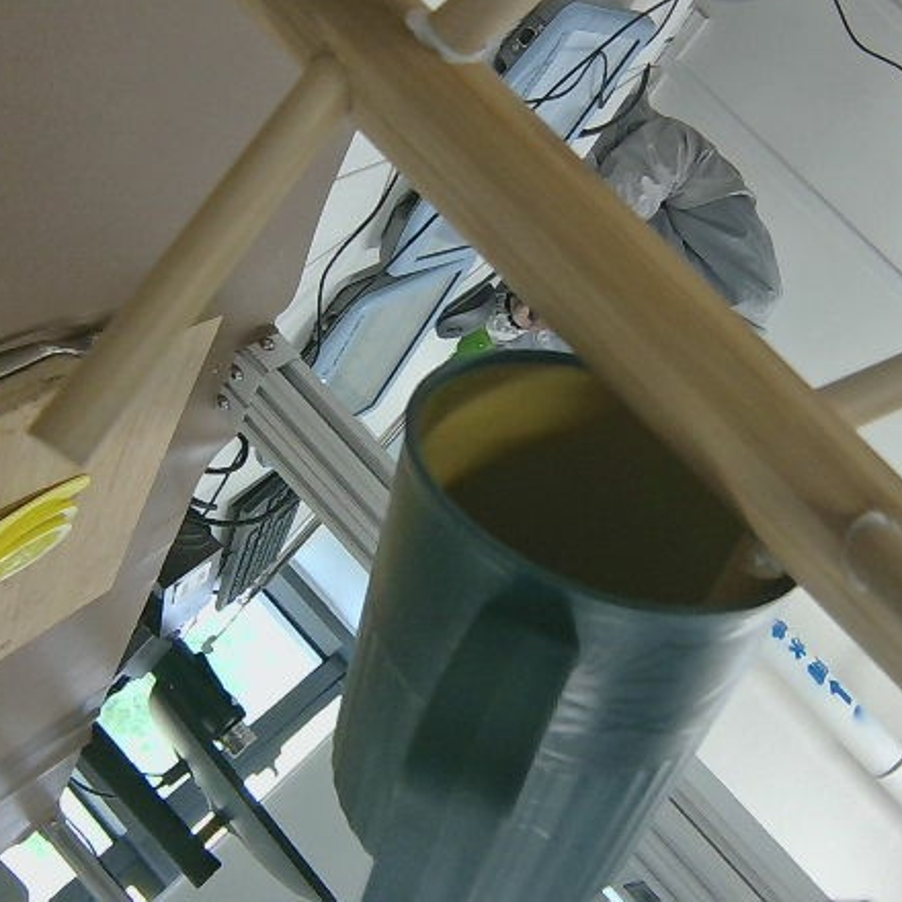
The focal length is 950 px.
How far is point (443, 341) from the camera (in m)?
1.41
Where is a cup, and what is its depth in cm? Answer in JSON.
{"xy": [558, 636], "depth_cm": 14.8}
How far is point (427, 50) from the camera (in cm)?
16.1
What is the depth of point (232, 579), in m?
1.47
